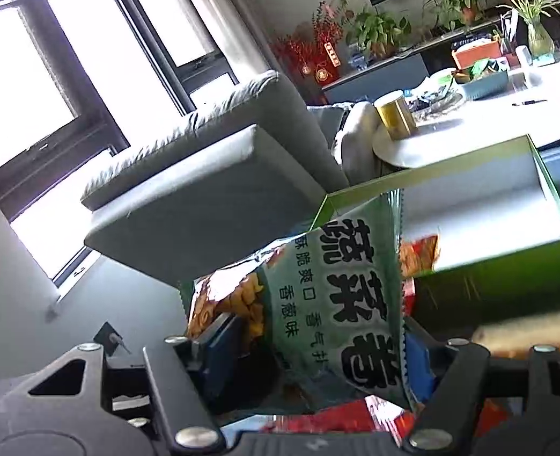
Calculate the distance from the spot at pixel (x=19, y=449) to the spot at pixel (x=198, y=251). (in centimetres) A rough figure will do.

~85 cm.

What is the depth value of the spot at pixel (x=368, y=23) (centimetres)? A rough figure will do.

~214 cm.

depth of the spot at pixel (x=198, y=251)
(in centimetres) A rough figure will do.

~89 cm.

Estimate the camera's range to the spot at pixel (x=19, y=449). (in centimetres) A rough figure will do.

~5 cm.

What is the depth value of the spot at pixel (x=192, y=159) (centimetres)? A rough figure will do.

~71 cm.

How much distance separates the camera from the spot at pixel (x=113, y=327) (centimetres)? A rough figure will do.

~120 cm.

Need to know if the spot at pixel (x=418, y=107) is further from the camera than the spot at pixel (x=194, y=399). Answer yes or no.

Yes.

